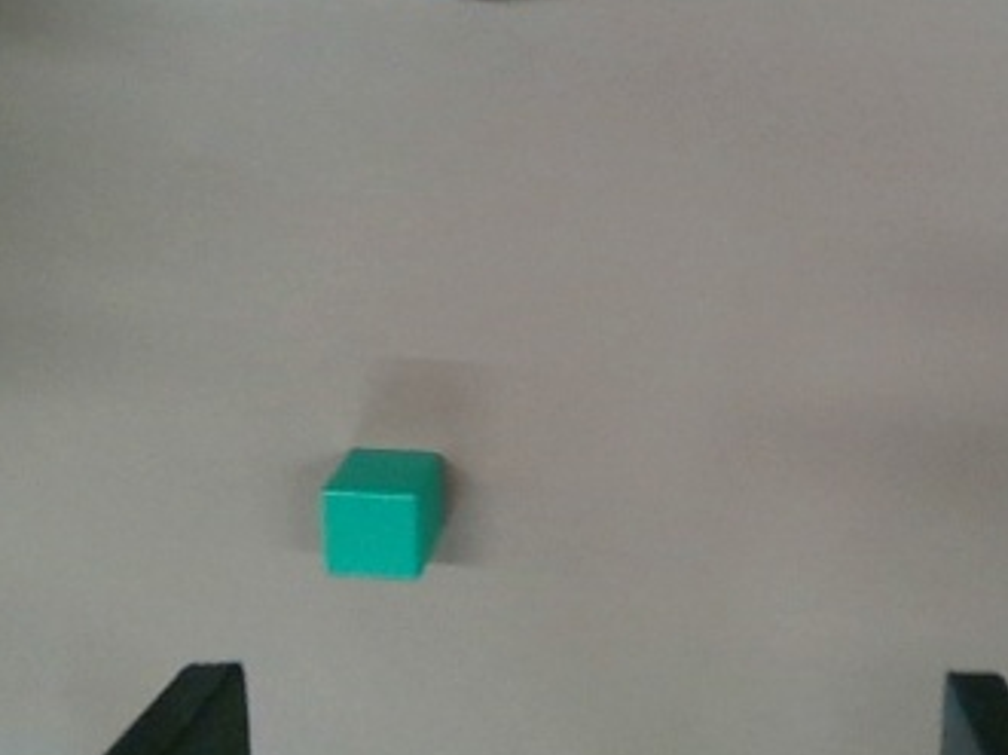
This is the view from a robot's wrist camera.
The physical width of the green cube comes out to 6.2 cm.
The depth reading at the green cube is 59.2 cm.
